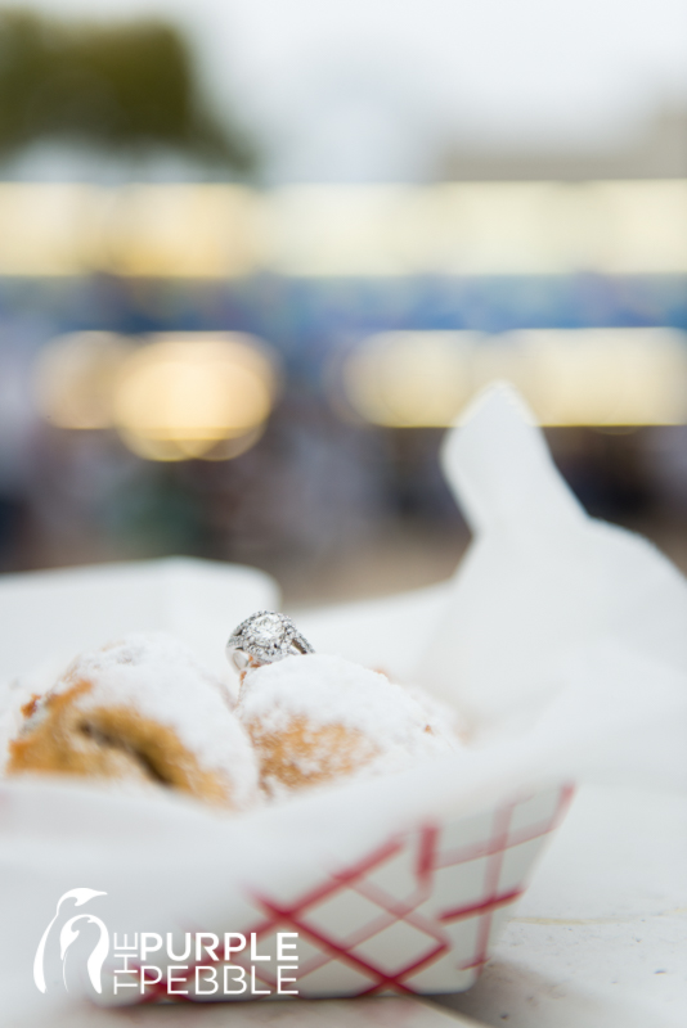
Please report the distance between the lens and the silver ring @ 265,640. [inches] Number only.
13.6
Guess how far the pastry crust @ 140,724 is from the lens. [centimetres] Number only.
27.5
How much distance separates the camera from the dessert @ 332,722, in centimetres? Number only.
29.7
